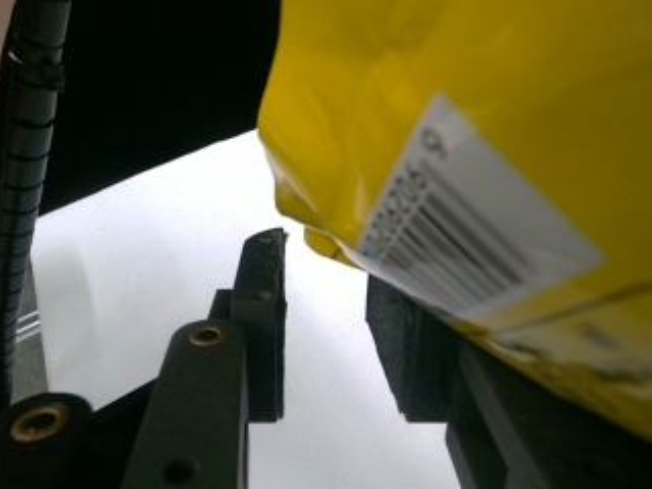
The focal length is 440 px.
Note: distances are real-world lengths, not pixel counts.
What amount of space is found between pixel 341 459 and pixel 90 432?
0.571 ft

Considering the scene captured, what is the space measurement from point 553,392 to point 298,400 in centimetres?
18.7

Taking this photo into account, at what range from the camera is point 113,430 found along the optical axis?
63 millimetres

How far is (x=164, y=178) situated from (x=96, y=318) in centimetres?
14.4

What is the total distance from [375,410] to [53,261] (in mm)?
265

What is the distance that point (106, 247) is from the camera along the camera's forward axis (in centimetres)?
33.0

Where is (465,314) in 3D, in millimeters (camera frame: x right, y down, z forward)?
(24, 12, 80)

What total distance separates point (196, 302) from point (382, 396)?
0.132 metres

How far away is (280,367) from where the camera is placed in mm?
85

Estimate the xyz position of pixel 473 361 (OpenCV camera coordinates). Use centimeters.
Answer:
(2.3, 1.8, 7.0)

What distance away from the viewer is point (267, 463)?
0.213m

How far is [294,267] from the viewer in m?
0.297

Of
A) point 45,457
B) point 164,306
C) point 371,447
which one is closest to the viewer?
point 45,457

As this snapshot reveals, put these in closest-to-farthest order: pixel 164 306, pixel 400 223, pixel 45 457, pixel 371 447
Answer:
pixel 45 457 < pixel 400 223 < pixel 371 447 < pixel 164 306

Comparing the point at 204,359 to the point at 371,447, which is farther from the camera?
the point at 371,447

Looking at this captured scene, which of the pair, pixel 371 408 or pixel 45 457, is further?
pixel 371 408

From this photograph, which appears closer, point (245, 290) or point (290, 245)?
point (245, 290)

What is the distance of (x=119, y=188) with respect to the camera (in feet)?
1.236

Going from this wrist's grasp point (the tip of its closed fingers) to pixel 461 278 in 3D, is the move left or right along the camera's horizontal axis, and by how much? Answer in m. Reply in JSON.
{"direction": "right", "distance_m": 0.022}

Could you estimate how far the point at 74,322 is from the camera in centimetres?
28.5

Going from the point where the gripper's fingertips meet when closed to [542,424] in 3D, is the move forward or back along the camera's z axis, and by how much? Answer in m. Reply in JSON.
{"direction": "back", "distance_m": 0.055}

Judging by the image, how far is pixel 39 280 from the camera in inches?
12.41

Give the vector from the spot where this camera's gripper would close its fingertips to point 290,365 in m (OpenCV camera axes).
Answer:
(-0.020, 0.062, 0.135)

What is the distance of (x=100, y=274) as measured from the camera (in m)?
0.312

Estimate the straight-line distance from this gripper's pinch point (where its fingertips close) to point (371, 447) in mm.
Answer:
138

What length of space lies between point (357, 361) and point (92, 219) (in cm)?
25.3

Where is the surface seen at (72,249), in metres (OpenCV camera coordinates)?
(-0.199, 0.004, 0.333)
